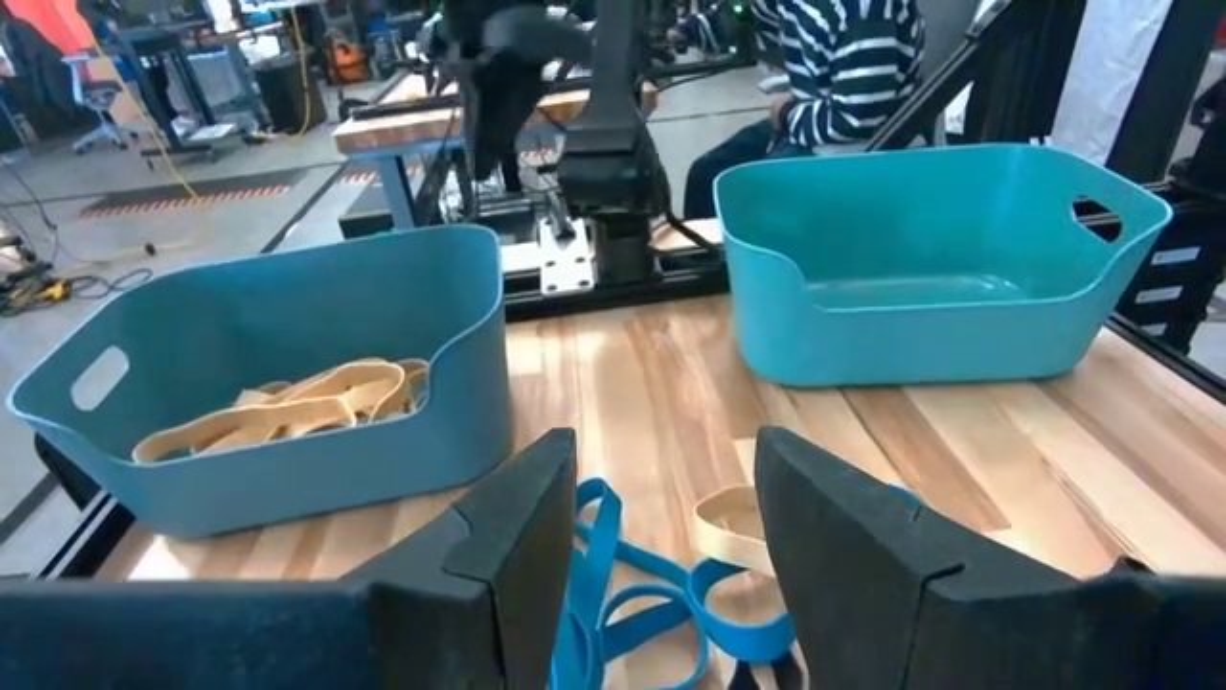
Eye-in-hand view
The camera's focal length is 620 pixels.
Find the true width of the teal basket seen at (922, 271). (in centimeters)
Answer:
25.1 centimeters
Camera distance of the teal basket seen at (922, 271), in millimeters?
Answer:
558 millimeters
